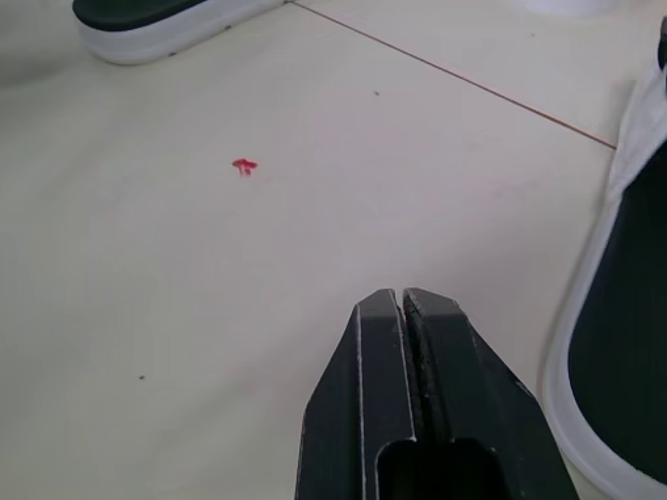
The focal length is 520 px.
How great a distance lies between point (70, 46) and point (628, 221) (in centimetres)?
36.6

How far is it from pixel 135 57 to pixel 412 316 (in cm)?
32.5

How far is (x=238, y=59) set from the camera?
345 mm

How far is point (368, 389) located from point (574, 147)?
0.243 metres

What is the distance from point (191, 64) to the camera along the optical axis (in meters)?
0.343

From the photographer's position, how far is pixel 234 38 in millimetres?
362

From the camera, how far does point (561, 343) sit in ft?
0.597

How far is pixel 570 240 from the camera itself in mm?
220

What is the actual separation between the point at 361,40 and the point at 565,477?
13.31 inches

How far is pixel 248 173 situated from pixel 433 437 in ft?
0.734

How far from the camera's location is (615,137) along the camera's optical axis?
0.875ft

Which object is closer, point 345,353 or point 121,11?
point 345,353

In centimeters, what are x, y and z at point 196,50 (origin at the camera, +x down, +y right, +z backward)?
(-13.3, -9.2, -35.5)

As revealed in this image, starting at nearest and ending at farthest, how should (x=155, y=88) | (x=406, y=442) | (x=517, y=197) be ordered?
(x=406, y=442), (x=517, y=197), (x=155, y=88)

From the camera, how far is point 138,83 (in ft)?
1.098

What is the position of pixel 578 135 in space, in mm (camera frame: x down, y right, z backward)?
(-61, 130, -270)

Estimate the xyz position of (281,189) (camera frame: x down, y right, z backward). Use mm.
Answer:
(-29, -26, -260)

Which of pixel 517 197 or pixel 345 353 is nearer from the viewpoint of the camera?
pixel 345 353

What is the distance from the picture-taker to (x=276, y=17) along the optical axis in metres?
0.376

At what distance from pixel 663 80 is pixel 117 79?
1.005 feet

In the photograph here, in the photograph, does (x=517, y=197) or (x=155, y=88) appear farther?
(x=155, y=88)

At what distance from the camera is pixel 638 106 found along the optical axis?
23.1cm

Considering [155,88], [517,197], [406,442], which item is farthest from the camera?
[155,88]
